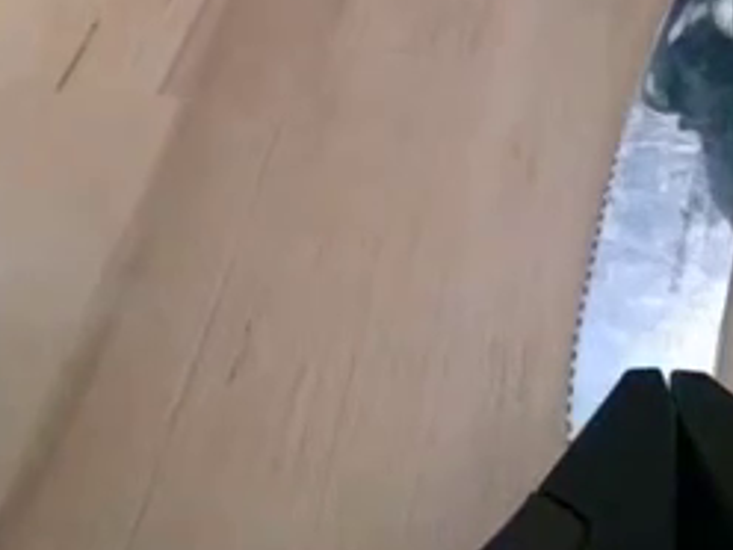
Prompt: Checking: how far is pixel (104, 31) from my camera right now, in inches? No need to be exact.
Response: 7 inches

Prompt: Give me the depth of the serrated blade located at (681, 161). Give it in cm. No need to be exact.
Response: 14 centimetres

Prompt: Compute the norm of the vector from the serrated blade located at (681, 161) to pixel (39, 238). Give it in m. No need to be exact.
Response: 0.10 metres

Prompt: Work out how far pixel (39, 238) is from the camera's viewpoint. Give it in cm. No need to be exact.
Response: 17 centimetres

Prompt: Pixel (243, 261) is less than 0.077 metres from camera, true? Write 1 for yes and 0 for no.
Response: 0

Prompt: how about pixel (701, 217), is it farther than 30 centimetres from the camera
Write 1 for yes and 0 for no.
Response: 0

